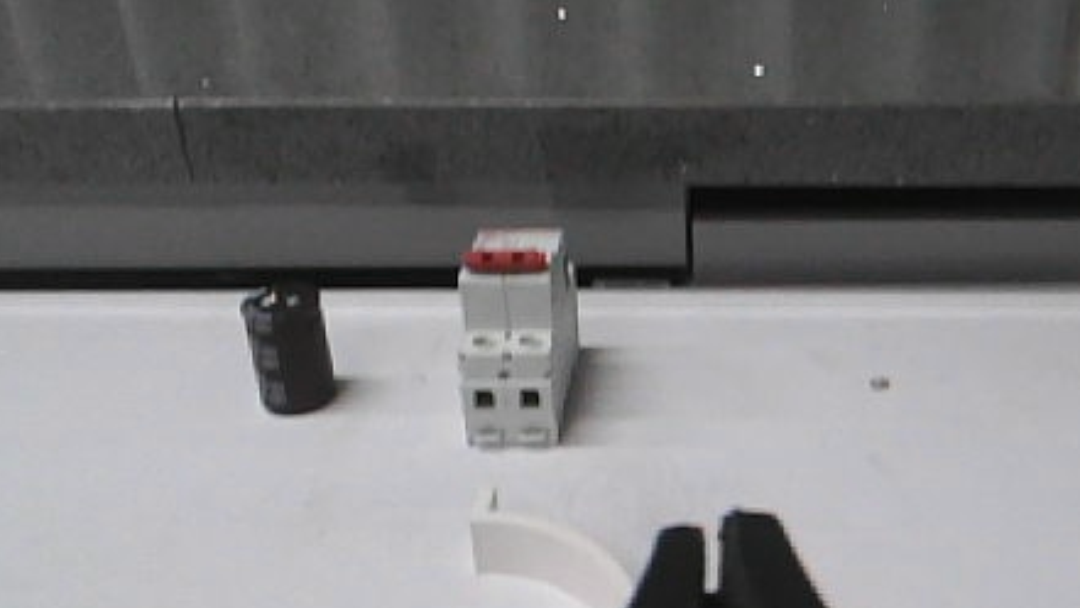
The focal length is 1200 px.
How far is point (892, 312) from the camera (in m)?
0.57
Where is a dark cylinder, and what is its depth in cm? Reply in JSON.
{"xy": [287, 334], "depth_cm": 47.9}
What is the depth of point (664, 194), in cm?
57.6
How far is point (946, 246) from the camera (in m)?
0.59
